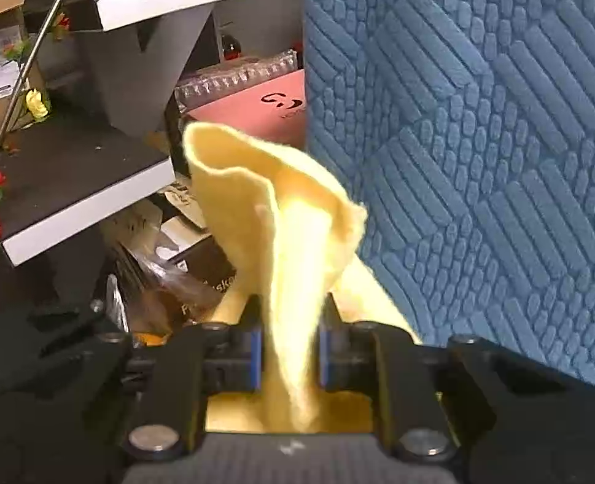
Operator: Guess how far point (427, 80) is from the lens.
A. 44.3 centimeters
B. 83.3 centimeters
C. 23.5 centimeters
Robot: C.
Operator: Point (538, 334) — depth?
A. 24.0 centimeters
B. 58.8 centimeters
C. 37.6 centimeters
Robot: A.
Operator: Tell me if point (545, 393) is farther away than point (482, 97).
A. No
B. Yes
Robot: A.
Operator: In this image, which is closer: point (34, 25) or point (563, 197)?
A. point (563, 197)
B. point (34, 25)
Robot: A.
